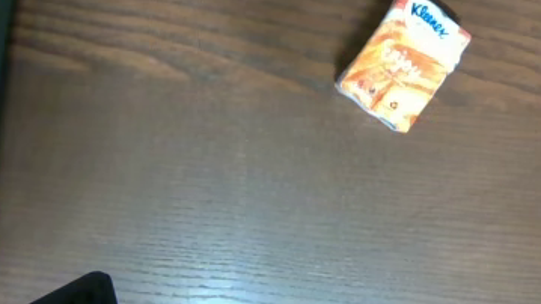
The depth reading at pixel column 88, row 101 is 31.6cm.
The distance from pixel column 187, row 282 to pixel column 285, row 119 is 11.7cm.
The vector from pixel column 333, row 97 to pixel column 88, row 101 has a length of 15.0cm.
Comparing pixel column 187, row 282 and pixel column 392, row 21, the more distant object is pixel column 187, row 282.
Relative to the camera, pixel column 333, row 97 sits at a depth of 31.1cm.
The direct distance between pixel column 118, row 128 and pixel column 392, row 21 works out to 17.8cm.
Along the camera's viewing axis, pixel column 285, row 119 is 31.3cm out.
